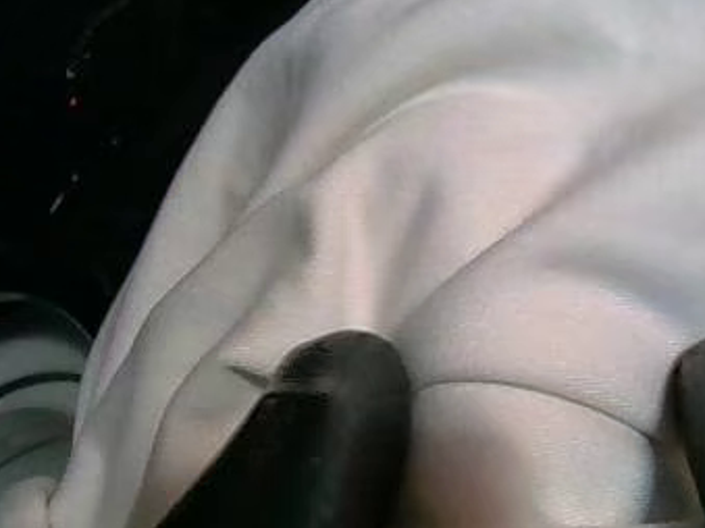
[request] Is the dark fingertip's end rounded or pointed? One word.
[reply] Rounded
[request] what is distance of point (464, 472) to the camera
Give it in cm.
[reply] I'd say 9.0 cm.
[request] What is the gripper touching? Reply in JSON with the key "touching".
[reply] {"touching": "pale cloth"}
[request] The bunched cloth at (676, 146) is how far from point (394, 333) (cm)?
[reply] Just about 4.3 cm.
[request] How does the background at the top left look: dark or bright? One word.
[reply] Dark
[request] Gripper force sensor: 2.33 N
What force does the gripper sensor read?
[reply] The gripper force sensor reads 2.33 N.
